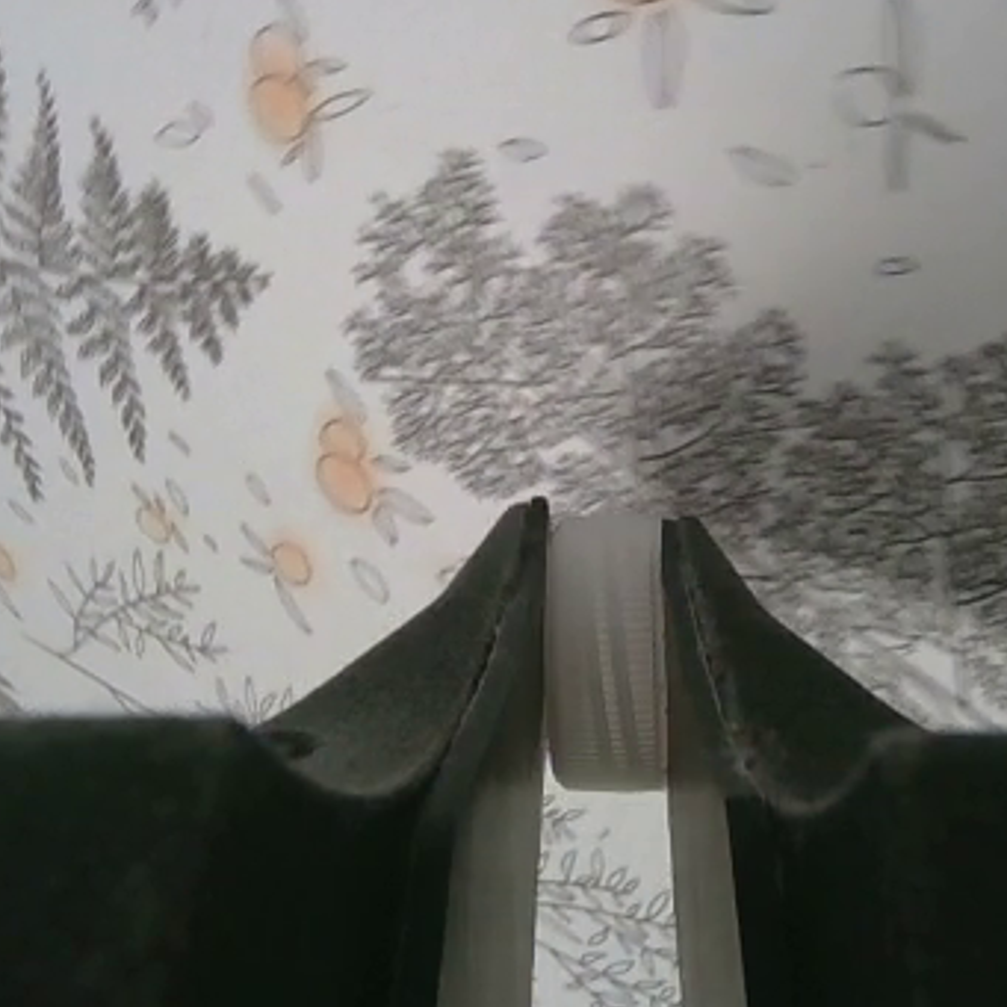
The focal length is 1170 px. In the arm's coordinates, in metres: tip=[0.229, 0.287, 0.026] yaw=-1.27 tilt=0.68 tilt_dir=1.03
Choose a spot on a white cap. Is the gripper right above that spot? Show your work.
White cap: at (609, 660)
Spot straight below the gripper: (656, 494)
Error right in the picture ~ 0.010 m (measured parallel to the ground, though from here the point appears left of the landing spot)
Error up in the picture ~ -0.004 m
Picture right, in the arm's axes = (cos(yaw), sin(yaw)) = (cos(-1.27), sin(-1.27)) = (0.296, -0.955)
Picture up, in the arm's axes = (-sin(yaw), cos(yaw)) = (0.955, 0.296)
Move = error right * picture right + error up * picture up = 0.010 * (0.296, -0.955) + (-0.004) * (0.955, 0.296) = (-0.001, -0.011) m
Target = tip + move = (0.229, 0.287) + (-0.001, -0.011) = (0.228, 0.276) m
Length of the move = sqrt((-0.001)**2 + (-0.011)**2) = 0.011 m
Lined up (within 0.02 m)? 0.011 < 0.02, so yes
